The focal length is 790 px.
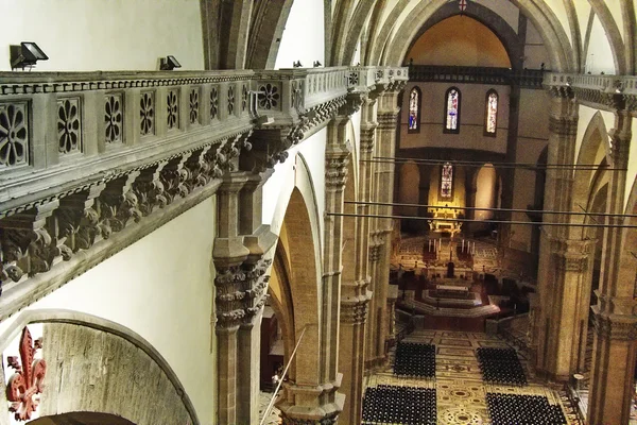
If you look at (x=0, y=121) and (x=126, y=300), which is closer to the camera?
(x=0, y=121)

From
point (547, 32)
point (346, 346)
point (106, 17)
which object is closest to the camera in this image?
point (106, 17)

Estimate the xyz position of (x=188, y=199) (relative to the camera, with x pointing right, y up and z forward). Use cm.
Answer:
(-104, 11, 632)

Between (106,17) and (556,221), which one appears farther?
(556,221)

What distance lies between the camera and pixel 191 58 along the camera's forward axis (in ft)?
22.9

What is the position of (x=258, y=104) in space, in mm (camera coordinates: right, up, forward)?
(-601, 1080, 7949)

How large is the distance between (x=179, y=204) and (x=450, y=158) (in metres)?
35.0

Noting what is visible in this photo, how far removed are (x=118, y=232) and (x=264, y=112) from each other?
321cm

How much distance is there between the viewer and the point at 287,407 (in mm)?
14727

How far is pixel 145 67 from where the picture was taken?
5840 mm

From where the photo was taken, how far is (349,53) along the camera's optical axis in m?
15.4

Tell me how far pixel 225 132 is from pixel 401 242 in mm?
34404

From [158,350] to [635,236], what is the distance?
1477 cm

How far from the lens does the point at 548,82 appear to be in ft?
80.8

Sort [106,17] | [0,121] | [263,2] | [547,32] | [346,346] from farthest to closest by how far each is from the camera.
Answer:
[547,32], [346,346], [263,2], [106,17], [0,121]

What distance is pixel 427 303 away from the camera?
107ft

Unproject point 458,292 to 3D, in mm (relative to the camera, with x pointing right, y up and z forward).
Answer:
(5810, -3336, 33000)

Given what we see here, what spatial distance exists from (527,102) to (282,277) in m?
24.6

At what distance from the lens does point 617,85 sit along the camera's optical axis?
18.3 meters

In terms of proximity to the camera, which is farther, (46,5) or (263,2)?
(263,2)

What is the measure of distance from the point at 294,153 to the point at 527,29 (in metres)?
27.8

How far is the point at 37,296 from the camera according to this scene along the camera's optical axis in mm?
3885

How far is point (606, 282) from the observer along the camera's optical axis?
759 inches
